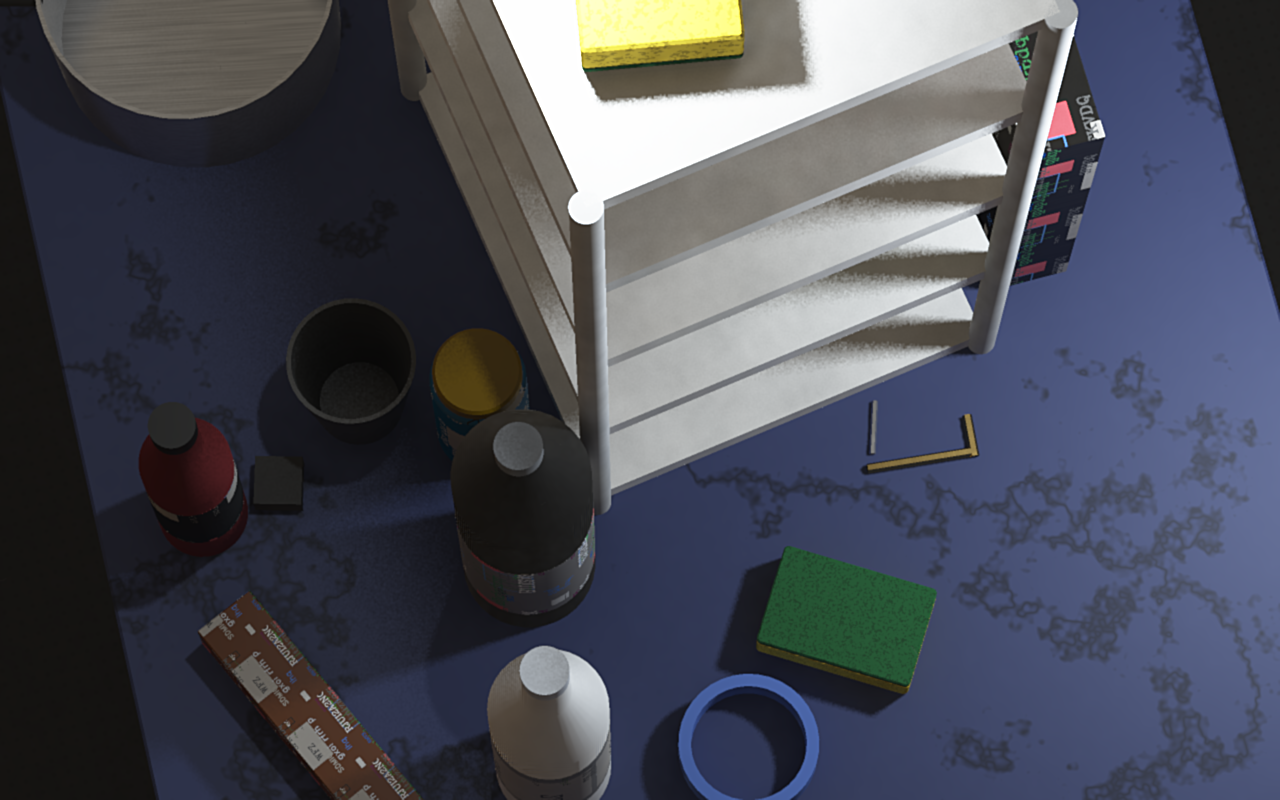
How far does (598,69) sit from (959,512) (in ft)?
2.33

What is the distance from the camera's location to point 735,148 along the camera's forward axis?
106.15 inches

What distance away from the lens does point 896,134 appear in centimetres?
286.2

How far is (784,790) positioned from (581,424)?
30.7cm

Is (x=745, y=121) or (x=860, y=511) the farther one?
(x=860, y=511)

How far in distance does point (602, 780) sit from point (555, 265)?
39.2cm

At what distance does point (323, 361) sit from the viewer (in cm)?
331.4

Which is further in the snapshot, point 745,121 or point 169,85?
point 169,85

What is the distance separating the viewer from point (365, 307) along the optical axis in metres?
3.25

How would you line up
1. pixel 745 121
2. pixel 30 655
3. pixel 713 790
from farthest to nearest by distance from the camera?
pixel 30 655 → pixel 713 790 → pixel 745 121

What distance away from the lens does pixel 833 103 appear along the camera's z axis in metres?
2.70

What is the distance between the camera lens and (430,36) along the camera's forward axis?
3218 millimetres

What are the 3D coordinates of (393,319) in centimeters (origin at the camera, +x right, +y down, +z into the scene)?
(-16.1, -5.3, 324.7)

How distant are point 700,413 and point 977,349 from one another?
19.2cm

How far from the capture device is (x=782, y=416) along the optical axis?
3.32 metres

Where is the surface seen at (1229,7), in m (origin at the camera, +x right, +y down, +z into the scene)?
(0.515, -0.343, 4.347)

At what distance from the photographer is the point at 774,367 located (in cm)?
332.8
